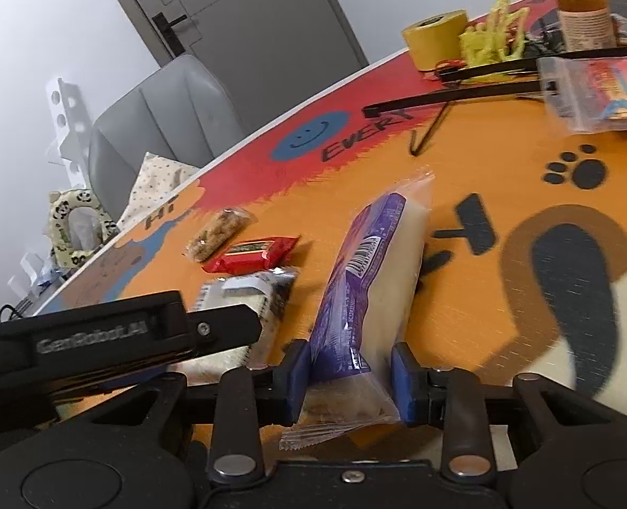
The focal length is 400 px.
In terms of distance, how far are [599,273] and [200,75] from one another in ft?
3.323

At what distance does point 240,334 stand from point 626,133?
26.0 centimetres

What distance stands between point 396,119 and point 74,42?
1.873 meters

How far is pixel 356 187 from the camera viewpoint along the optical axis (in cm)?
30.0

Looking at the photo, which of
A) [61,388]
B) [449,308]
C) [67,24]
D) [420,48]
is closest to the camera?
[61,388]

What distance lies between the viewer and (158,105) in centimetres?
100.8

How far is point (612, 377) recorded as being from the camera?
4.51 inches

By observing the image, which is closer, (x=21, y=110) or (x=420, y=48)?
(x=420, y=48)

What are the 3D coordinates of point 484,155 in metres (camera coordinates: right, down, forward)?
(0.115, -0.068, 0.250)

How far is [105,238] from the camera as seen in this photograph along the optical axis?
166.4cm

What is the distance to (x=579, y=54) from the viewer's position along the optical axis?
0.259 metres

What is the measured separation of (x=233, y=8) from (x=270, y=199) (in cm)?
171.0

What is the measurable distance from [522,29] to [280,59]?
1714mm

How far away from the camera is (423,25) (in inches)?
16.04

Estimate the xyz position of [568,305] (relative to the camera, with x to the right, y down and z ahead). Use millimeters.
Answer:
(109, 22, 147)

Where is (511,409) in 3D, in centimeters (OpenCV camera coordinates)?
(4.7, 3.8, 8.3)

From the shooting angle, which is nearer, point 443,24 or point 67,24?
point 443,24

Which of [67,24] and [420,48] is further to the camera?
[67,24]

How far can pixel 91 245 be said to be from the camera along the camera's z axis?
66.25 inches

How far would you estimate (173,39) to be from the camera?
5.294ft

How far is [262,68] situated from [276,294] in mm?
1842

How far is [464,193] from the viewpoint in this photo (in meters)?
0.234

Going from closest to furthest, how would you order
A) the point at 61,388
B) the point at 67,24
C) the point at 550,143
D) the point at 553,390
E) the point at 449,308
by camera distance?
the point at 553,390, the point at 61,388, the point at 449,308, the point at 550,143, the point at 67,24
